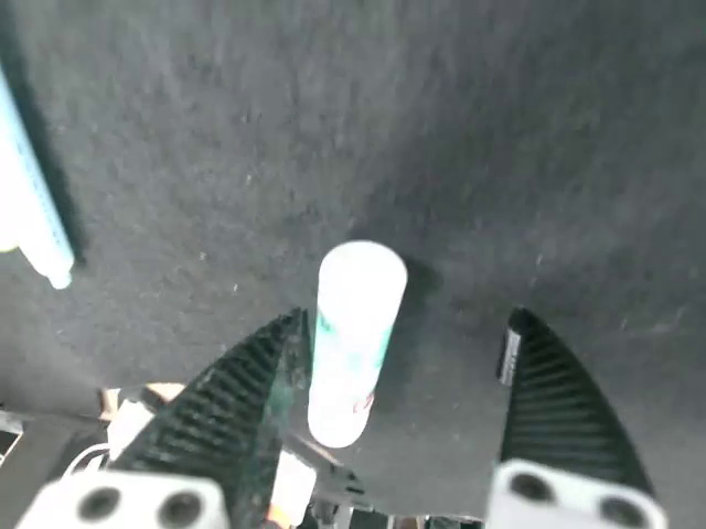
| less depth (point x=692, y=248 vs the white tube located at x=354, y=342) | point x=692, y=248 |
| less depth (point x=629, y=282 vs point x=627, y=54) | point x=627, y=54 |
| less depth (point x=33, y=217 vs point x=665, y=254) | point x=665, y=254 |
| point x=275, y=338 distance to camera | 0.118 m |
